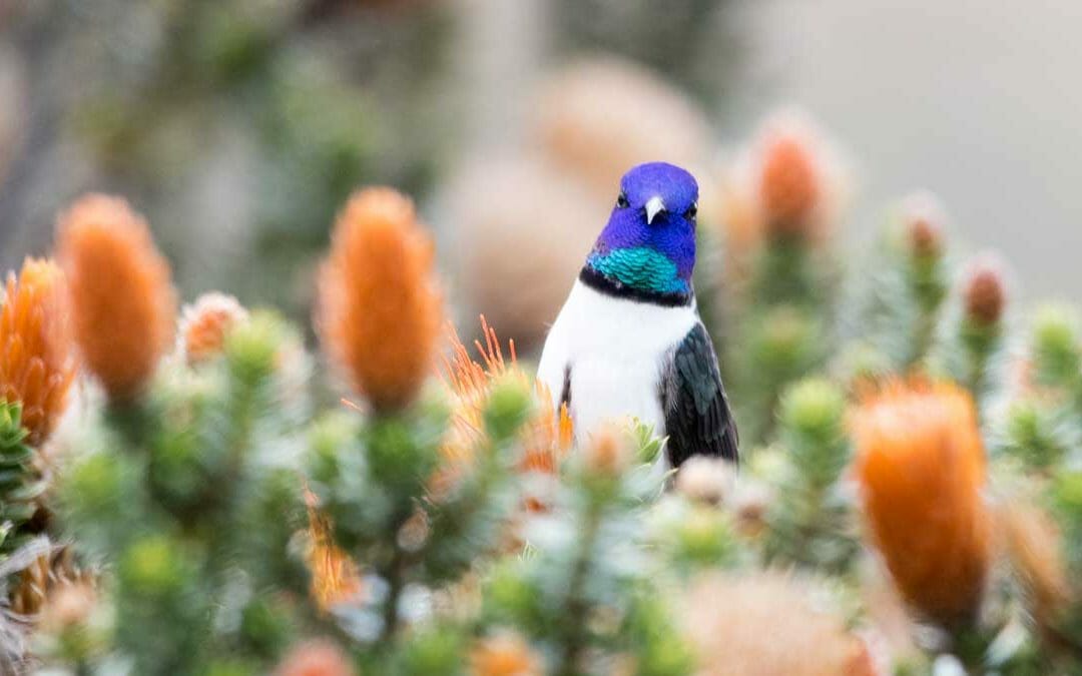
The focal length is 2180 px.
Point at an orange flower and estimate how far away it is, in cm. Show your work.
Position in the image: (925, 495)
Endpoints: (906, 384), (949, 624)
Apparent size = sqrt((949 - 906)**2 + (624 - 384)**2) = 244 px
Real size ~ 3.8 cm
Distance = focal length * real size / apparent size = 2180 * 3.8 / 244 = 34.0 cm
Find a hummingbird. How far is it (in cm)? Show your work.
Position in the image: (641, 324)
Endpoints: (635, 166), (670, 468)
Apparent size = sqrt((670 - 635)**2 + (468 - 166)**2) = 304 px
Real size ~ 6.6 cm
Distance = focal length * real size / apparent size = 2180 * 6.6 / 304 = 47.3 cm
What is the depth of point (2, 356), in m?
0.389
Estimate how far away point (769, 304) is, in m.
0.552
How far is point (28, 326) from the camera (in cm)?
38.9
